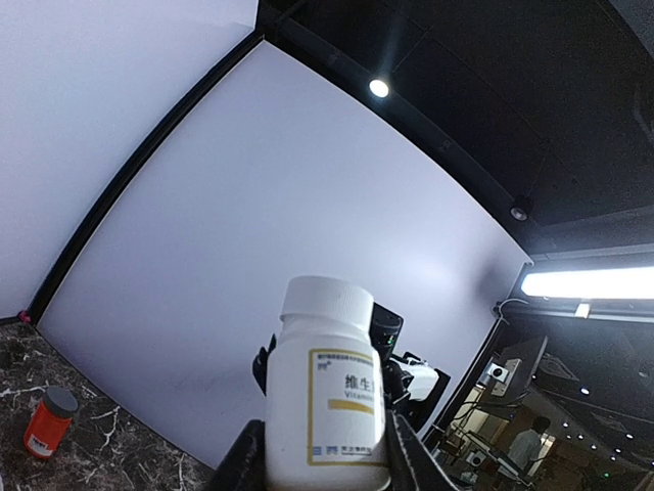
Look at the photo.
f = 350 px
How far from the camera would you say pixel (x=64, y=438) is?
40.9 cm.
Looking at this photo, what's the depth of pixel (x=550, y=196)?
268.3 cm.
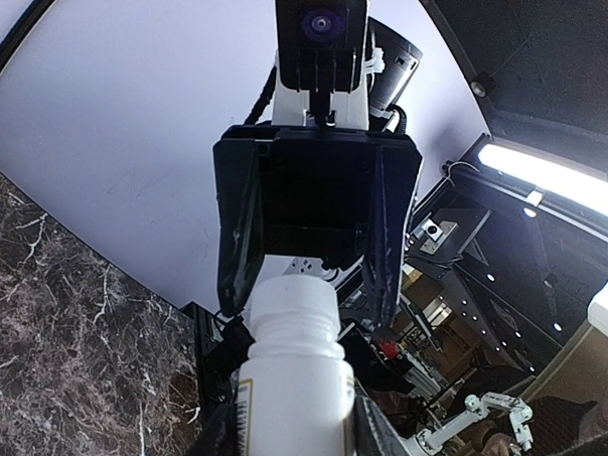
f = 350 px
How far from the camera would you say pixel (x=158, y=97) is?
63.2 cm.
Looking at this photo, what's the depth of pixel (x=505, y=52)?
251.0 cm.
